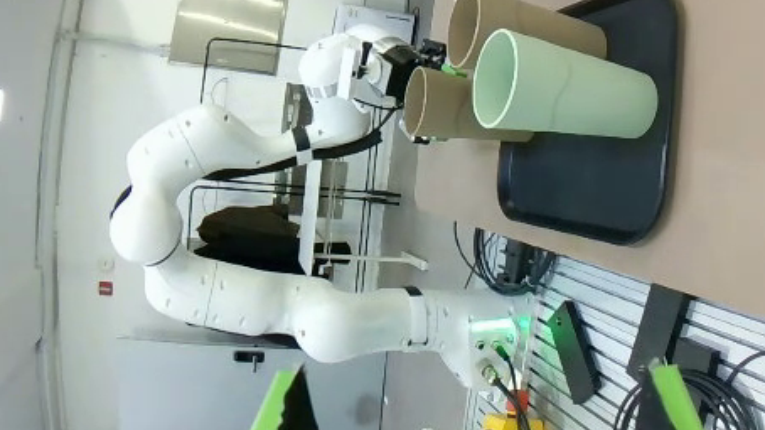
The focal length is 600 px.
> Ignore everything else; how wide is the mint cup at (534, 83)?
Around 7.2 cm across.
